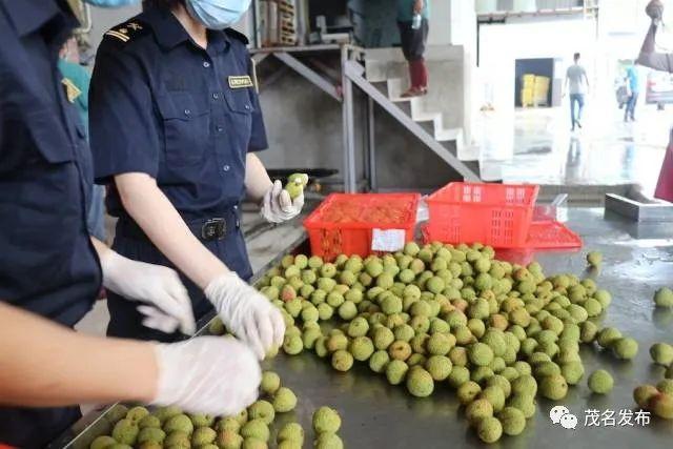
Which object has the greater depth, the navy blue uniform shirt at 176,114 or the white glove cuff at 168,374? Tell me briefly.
the navy blue uniform shirt

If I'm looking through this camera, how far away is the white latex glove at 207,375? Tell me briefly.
It's roughly 125 centimeters from the lens.

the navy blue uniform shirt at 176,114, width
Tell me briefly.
About 38 centimeters across.

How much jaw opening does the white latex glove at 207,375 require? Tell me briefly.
It measures about 10 centimeters.

